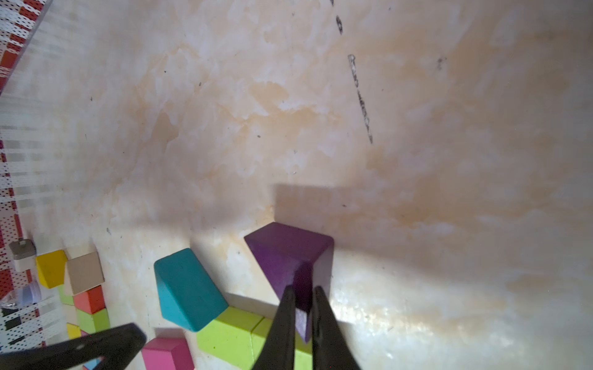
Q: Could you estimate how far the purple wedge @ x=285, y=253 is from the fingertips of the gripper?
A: 2.1 cm.
